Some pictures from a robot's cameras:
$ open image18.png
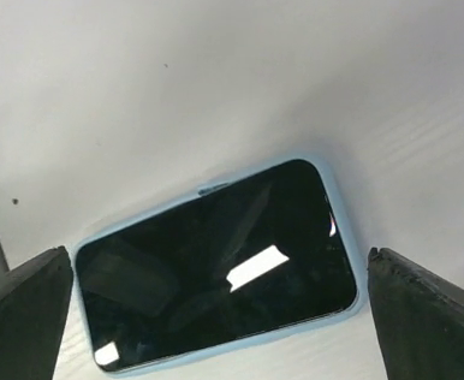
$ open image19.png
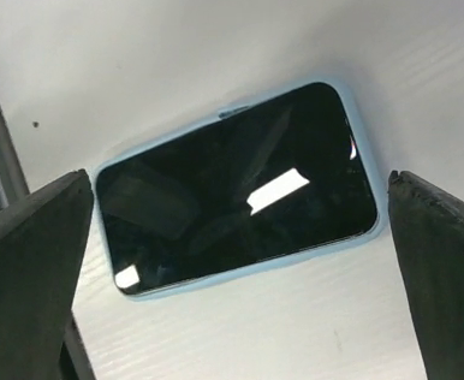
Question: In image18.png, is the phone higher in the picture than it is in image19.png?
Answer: no

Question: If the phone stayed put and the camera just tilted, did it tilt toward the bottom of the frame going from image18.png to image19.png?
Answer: yes

